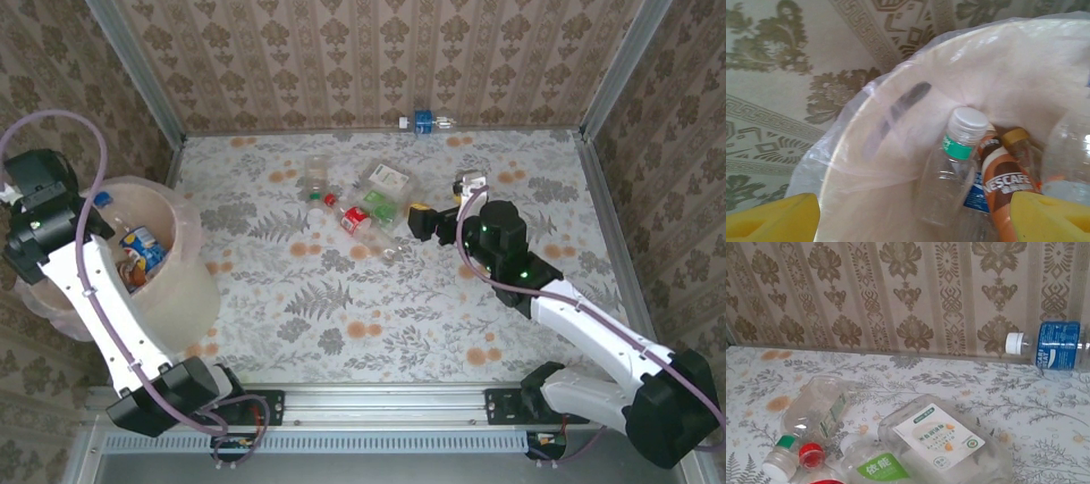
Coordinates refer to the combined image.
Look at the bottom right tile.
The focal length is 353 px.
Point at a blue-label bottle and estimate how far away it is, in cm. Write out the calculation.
Pixel: (1072, 346)
Opposite edges: (1076, 368), (1078, 322)
Apparent size = sqrt((1078 - 1076)^2 + (368 - 322)^2) = 46 px
True size: about 5.9 cm
Depth = focal length * true size / apparent size = 353 * 5.9 / 46 = 45.3 cm
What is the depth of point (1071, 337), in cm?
43.8
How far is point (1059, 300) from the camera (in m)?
0.466
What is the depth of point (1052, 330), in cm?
45.2
